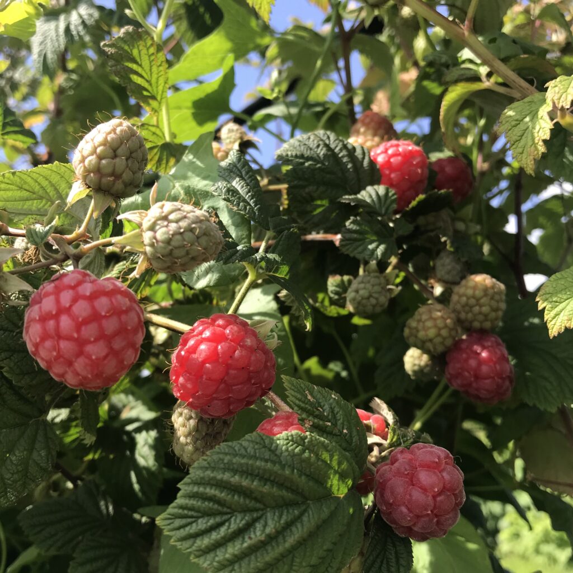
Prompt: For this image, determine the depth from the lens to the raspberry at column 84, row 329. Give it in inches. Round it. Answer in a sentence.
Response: Seen from the camera, the raspberry at column 84, row 329 lies at a depth of 7 inches.

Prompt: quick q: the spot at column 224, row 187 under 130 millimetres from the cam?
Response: No

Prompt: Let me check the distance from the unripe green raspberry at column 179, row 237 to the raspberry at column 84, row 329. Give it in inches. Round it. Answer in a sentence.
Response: The unripe green raspberry at column 179, row 237 and the raspberry at column 84, row 329 are 1 inch apart.

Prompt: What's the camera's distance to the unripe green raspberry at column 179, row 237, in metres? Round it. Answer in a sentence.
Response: The unripe green raspberry at column 179, row 237 is at a depth of 0.17 metres.

